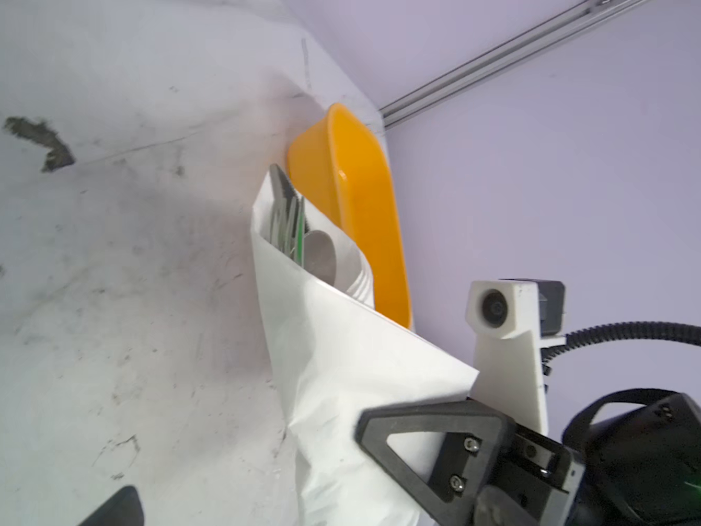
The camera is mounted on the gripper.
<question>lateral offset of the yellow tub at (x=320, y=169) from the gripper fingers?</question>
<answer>1.2 centimetres right</answer>
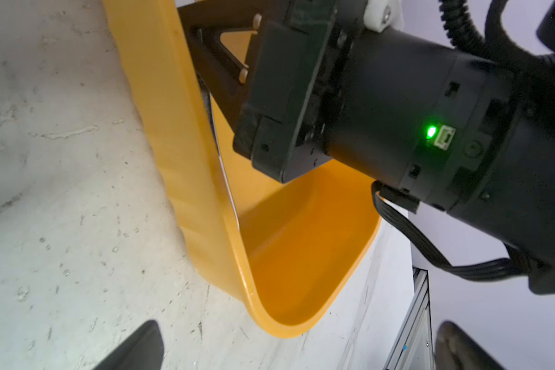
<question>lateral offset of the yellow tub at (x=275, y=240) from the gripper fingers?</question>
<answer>1.8 centimetres left</answer>
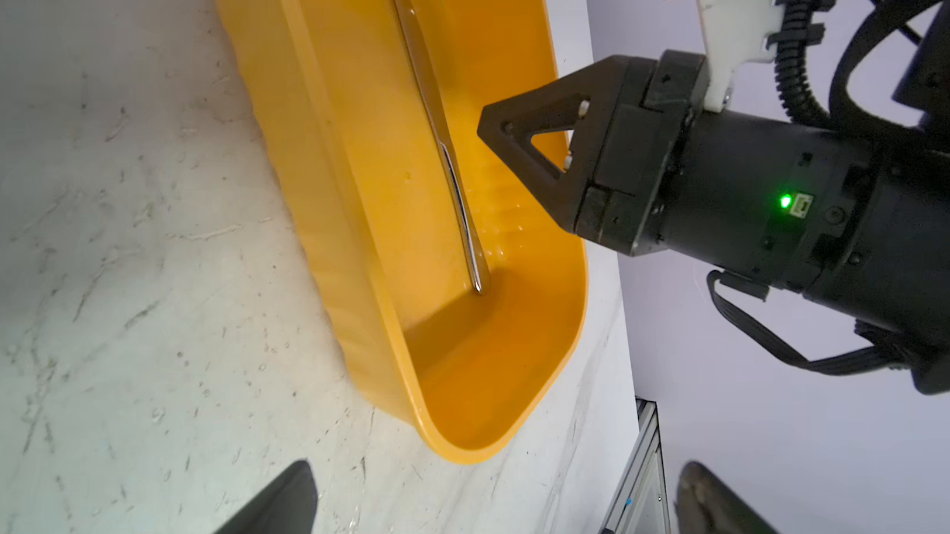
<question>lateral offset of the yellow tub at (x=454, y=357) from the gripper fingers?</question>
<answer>2.6 centimetres left</answer>
